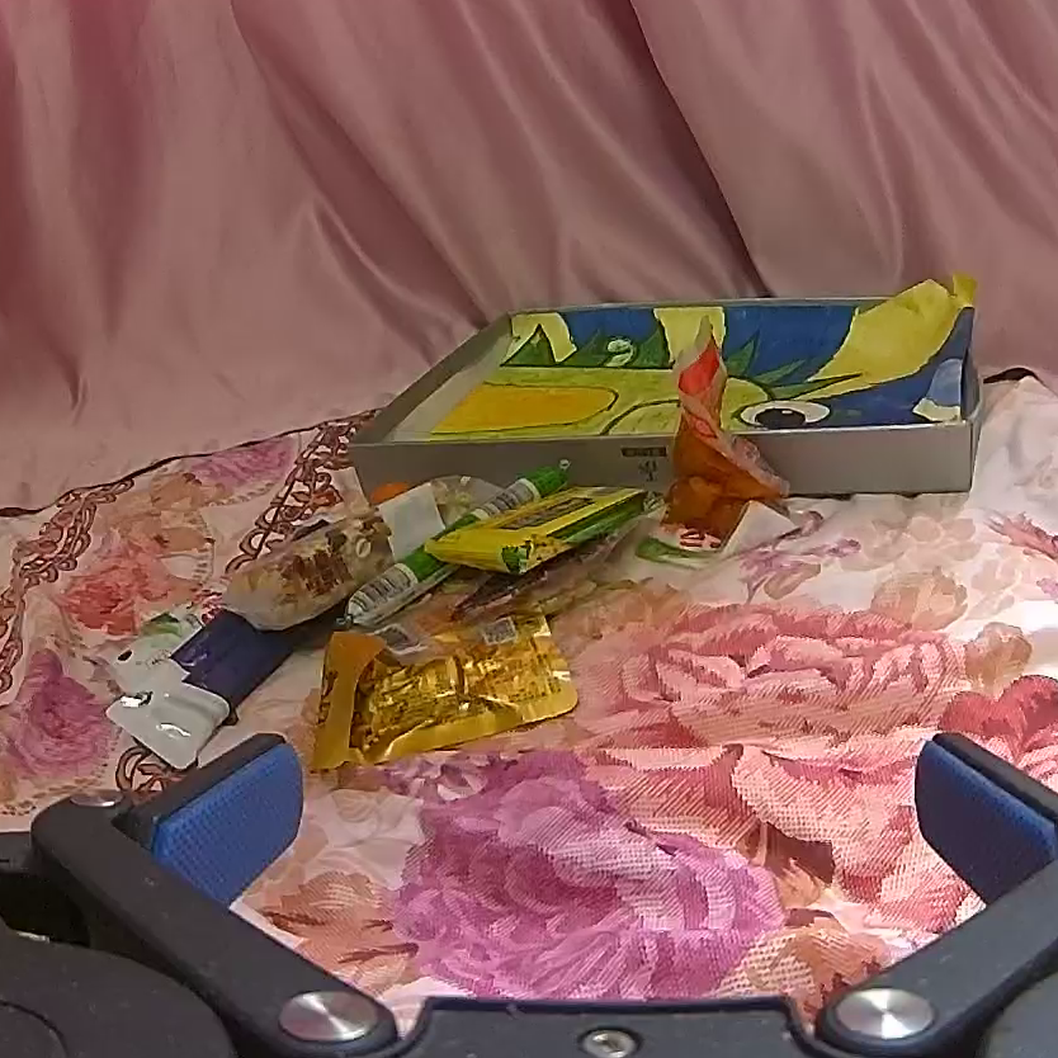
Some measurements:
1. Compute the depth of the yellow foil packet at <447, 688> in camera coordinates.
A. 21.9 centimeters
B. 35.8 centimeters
B. 35.8 centimeters
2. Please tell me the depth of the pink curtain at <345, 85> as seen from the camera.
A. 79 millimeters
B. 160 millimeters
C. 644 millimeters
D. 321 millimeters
C. 644 millimeters
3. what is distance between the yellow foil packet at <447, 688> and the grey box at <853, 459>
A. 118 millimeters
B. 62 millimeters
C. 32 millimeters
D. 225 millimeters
D. 225 millimeters
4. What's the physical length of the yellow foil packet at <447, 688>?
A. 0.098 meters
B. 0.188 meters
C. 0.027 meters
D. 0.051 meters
A. 0.098 meters
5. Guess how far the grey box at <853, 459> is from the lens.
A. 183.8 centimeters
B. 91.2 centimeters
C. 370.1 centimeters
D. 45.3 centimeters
D. 45.3 centimeters
